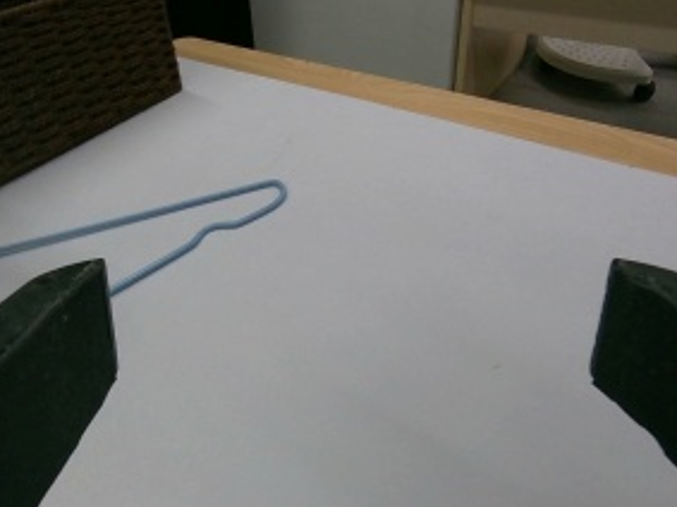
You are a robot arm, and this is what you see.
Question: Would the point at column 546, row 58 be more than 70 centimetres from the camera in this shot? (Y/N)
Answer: Y.

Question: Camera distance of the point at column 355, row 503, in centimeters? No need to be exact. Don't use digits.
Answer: Twenty-two centimetres.

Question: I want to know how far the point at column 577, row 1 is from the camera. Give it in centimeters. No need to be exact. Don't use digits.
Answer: One hundred twenty-seven centimetres.

